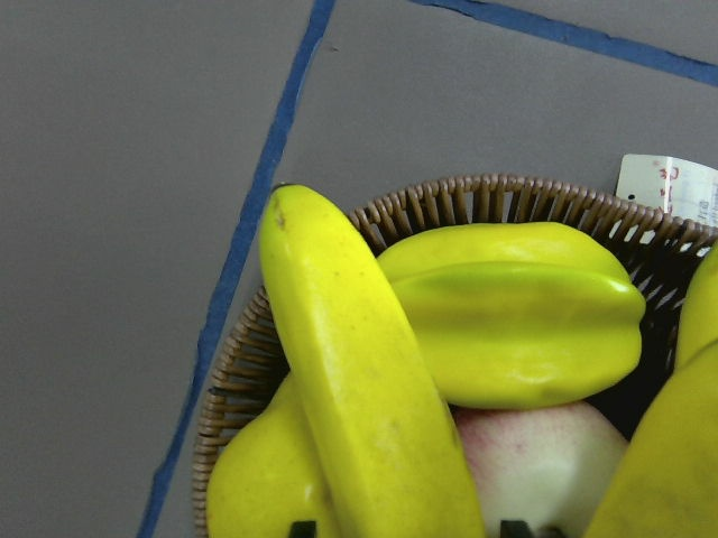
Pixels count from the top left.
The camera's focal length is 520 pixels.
Estimate the camera's range to the small paper tag located at <673, 186>. [cm]
22.8
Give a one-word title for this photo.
Fruit
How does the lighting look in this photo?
The lighting is rather dim, with the left side of the surface looking darker.
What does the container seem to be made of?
It seems to be made of woven brown wicker or a similar material.
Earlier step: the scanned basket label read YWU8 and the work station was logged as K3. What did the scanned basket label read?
The scanned basket label read YWU8.
